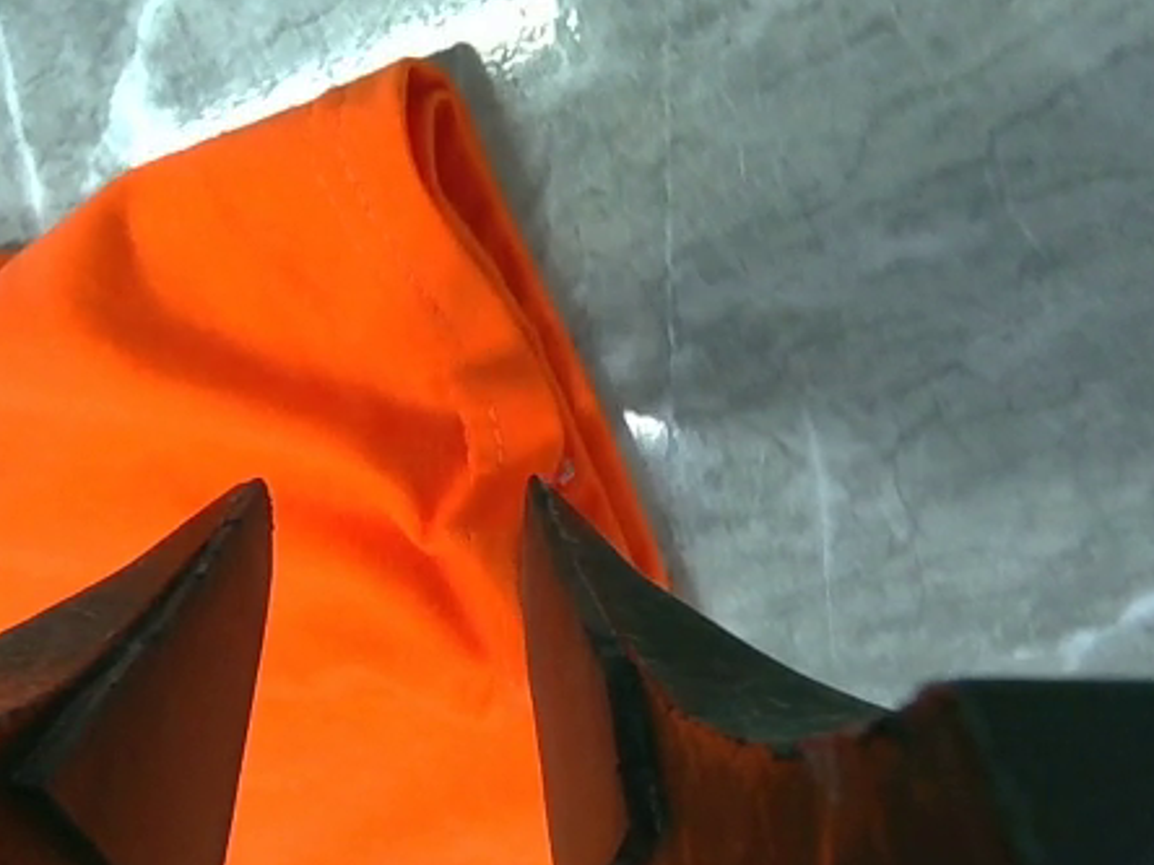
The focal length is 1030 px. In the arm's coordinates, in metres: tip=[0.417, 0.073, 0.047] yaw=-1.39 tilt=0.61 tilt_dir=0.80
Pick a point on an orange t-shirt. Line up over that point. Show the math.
Orange t-shirt: at (300, 305)
Going straight down, the gripper lands at: (460, 435)
Offset right in the picture ~ -0.028 m
Offset up in the picture ~ 0.021 m
Picture right, in the arm's axes = (cos(yaw), sin(yaw)) = (cos(-1.39), sin(-1.39)) = (0.180, -0.984)
Picture up, in the arm's axes = (-sin(yaw), cos(yaw)) = (0.984, 0.180)
Move = offset right * picture right + offset up * picture up = -0.028 * (0.180, -0.984) + 0.021 * (0.984, 0.180) = (0.016, 0.031) m
Target = tip + move = (0.417, 0.073) + (0.016, 0.031) = (0.433, 0.104) m
Length of the move = sqrt(0.016**2 + 0.031**2) = 0.035 m
Already lined up (within 0.02 m)? 0.035 >= 0.02, so no
